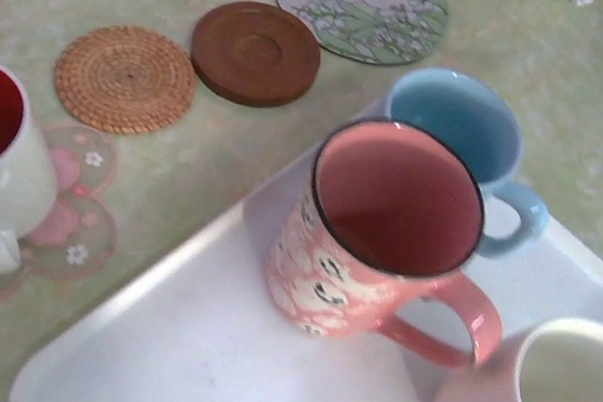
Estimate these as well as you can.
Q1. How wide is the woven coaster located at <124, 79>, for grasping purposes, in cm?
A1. 10.8

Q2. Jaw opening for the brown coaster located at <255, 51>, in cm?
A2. 11.0

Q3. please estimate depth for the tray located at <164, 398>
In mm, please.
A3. 281

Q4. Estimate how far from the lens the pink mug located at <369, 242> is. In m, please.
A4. 0.312

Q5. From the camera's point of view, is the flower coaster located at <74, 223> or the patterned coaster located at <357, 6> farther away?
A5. patterned coaster

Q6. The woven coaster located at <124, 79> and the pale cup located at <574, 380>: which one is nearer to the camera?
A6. pale cup

